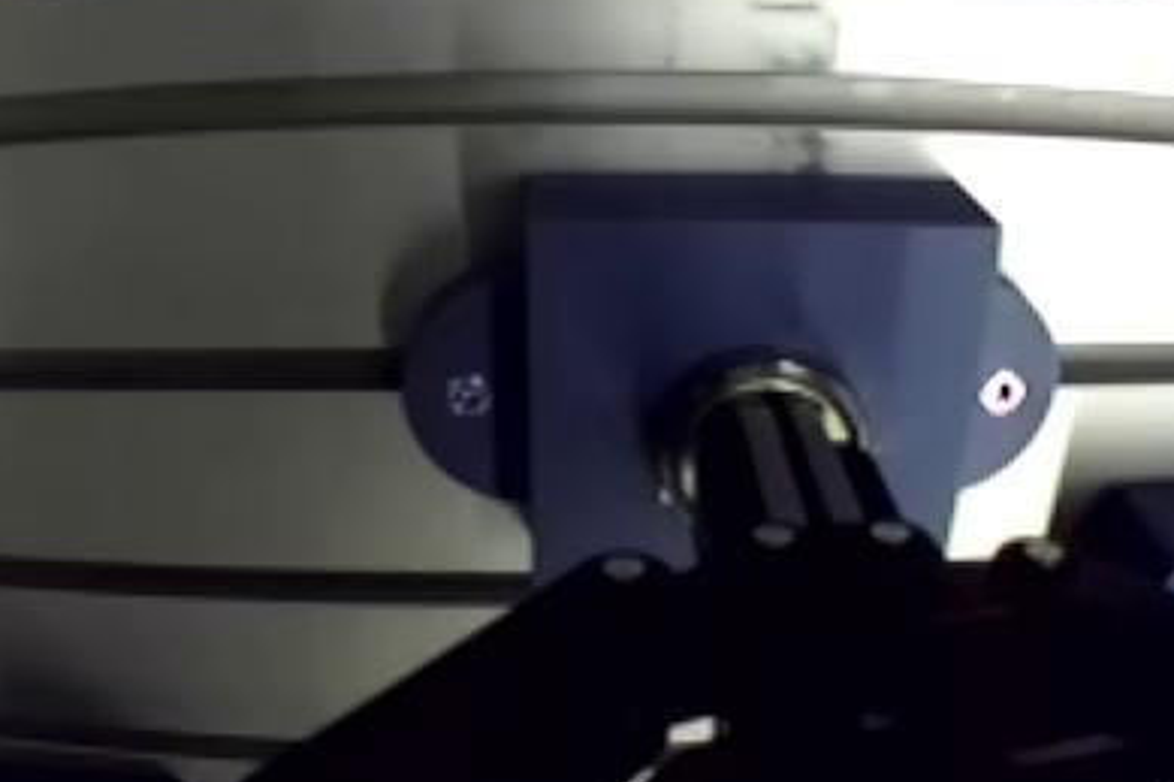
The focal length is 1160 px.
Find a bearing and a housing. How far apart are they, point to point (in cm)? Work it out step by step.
Bearing: at (759, 381), depth ≈ 17.8 cm
Housing: at (629, 279), depth ≈ 17.5 cm
Difference in the image plane ≈ 2.6 cm
Depth difference = 17.8 − 17.5 = 0.3 cm
Total distance = √(difference in the image plane² + depth difference²) = √(2.6² + 0.3²) = 2.6 cm
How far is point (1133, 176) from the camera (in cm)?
19.3
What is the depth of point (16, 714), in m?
0.25
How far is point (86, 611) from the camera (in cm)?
23.5
